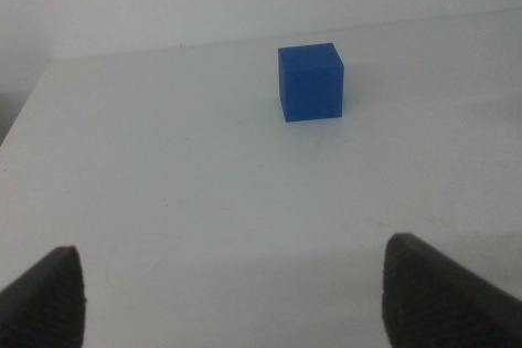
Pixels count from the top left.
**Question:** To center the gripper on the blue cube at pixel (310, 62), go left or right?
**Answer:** right

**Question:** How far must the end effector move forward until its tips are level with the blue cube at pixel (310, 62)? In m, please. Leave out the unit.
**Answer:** 0.323

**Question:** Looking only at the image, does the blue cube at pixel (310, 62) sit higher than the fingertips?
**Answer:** yes

